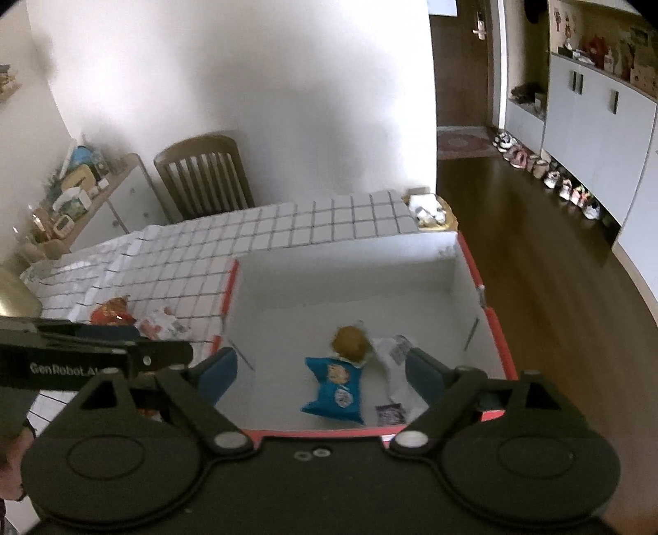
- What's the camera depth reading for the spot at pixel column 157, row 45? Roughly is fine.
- It's about 75 cm away.
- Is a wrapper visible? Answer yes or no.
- Yes
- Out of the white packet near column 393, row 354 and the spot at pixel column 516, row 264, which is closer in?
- Going with the white packet near column 393, row 354.
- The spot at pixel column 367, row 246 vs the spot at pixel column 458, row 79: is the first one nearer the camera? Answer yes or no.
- Yes
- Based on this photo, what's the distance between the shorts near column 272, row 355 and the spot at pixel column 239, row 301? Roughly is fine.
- No shorts in view, so I can't say.
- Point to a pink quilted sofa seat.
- No pink quilted sofa seat in view, so I can't say.
